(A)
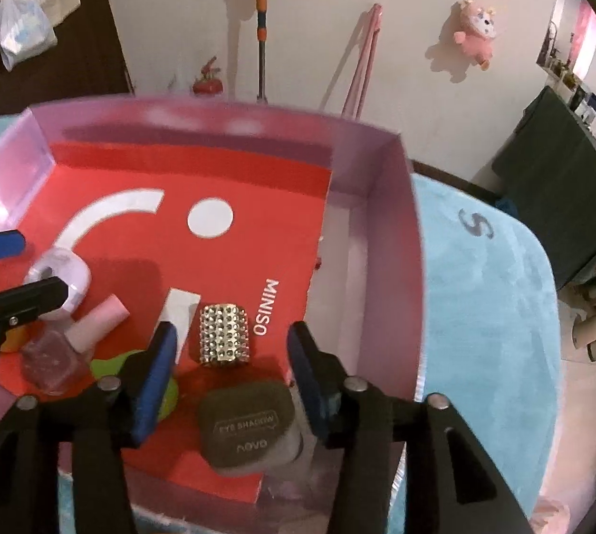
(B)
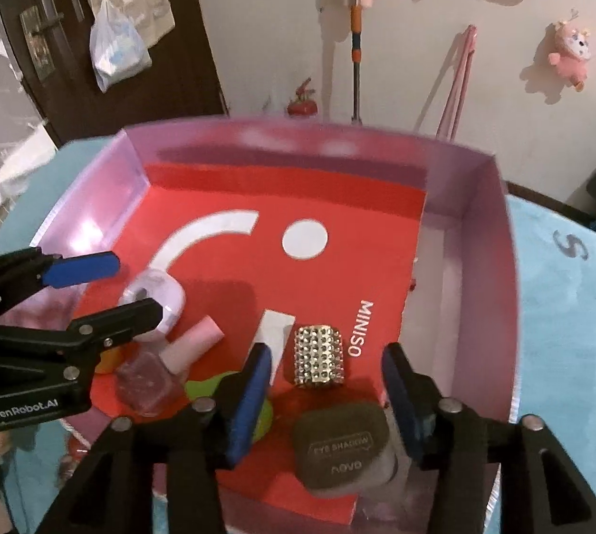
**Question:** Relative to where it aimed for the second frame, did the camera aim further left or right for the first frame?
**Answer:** right

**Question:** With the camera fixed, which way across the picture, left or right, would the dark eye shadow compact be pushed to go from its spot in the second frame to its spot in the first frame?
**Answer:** left

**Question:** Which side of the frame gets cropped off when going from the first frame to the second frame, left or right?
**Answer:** right

